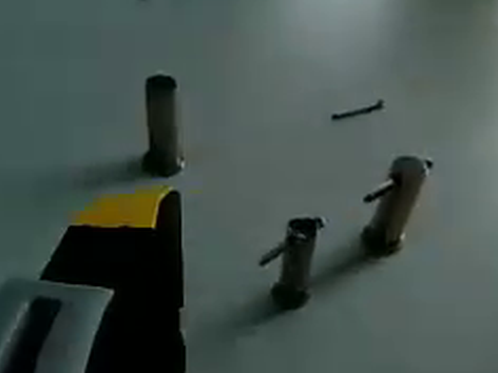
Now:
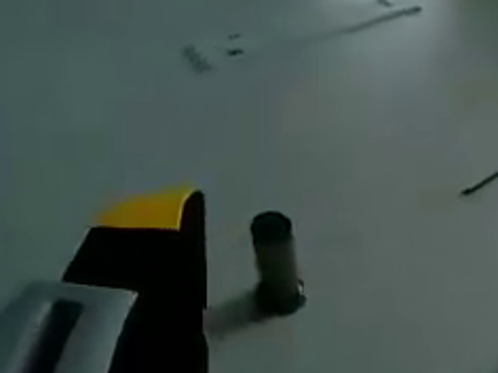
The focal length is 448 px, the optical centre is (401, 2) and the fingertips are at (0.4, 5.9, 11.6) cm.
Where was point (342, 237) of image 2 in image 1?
[230, 137]
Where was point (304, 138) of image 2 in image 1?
[214, 60]
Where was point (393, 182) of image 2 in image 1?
[278, 101]
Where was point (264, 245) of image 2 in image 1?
[153, 100]
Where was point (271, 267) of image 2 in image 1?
[157, 129]
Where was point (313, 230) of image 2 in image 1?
[203, 125]
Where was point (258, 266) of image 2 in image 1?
[148, 131]
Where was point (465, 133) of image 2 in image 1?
[352, 79]
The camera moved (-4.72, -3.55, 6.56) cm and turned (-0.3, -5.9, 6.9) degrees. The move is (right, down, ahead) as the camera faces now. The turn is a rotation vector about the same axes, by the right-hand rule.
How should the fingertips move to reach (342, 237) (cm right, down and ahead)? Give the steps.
In image 1: (230, 137)
Lens distortion: too large to triangulate
Depth by eye ≈ 24.1 cm
Right of the camera ≈ -3.5 cm
Down from the camera ≈ 14.2 cm
From the fingertips = (right, down, depth) - fingertips = (-3.5, 14.2, 24.1) - (0.4, 5.9, 11.6) = (-3.9, 8.3, 12.5) cm
Between the fingers? no
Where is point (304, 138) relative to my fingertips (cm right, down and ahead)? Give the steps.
In image 1: (214, 60)
Lens distortion: significant, but it mostly cancels in the depth
With the camera's turn undone = (214, 60) rotated by (0.3, 5.9, -6.9) degrees = (274, 74)
Parallax in y = 74 - 138 = -64 px
Pixels from centre = 74 - 2 = 72 px
Depth = (focal length * move down - pixels from centre * move ahead) / parallax = (448 * (-3.55) - 72 * 6.56) / (-64) = (-1590.4 - 472.32) / (-64) = -2062.72 / (-64) = 32.2 cm
Right of the camera ≈ -7.3 cm
Down from the camera ≈ 10.3 cm
From the fingertips = (right, down, depth) - fingertips = (-7.3, 10.3, 32.2) - (0.4, 5.9, 11.6) = (-7.7, 4.4, 20.6) cm
Between the fingers? no
